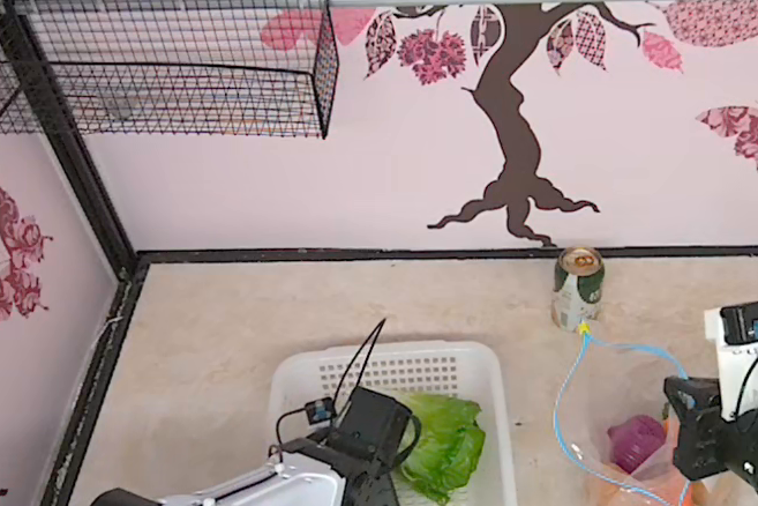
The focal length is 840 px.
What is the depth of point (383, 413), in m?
0.781
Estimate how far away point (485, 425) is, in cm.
96.1
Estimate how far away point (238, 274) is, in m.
1.238
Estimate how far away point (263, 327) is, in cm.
116.2
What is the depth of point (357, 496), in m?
0.709
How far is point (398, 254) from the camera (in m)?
1.260
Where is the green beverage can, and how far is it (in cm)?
(585, 262), 107.5 cm
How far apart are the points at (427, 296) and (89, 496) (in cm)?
50.3
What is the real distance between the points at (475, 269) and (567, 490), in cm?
38.8
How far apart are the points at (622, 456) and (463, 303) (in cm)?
36.9
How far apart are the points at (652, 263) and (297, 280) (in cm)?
52.4
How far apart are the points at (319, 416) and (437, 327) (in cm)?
30.7
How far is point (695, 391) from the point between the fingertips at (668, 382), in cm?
6.5
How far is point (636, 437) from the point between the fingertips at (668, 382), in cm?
16.3
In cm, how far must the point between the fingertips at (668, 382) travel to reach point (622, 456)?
17.6
